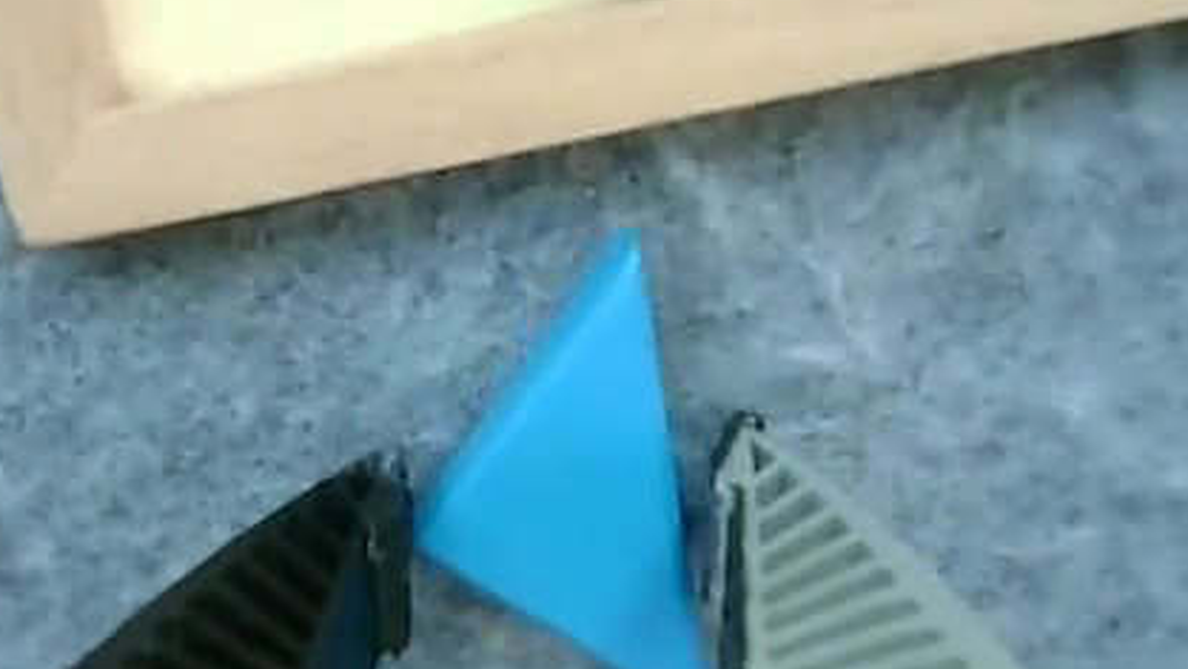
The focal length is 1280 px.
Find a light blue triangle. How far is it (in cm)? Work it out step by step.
Position in the image: (554, 508)
Edge pixels: (426, 510), (673, 472)
Apparent span = √((673 - 426)² + (510 - 472)²) = 250 px
Physical span ≈ 2.2 cm
Depth = focal length · physical span / apparent span = 1280 · 2.2 / 250 = 11.3 cm
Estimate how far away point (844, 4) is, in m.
0.103
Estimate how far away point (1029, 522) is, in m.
0.124
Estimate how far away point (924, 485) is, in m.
0.123
